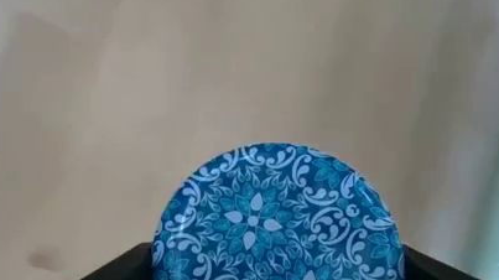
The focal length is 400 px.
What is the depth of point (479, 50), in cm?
33.1
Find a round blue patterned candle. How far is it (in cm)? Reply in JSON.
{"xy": [280, 278], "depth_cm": 9.4}
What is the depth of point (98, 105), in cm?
22.5
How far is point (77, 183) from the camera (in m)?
0.224
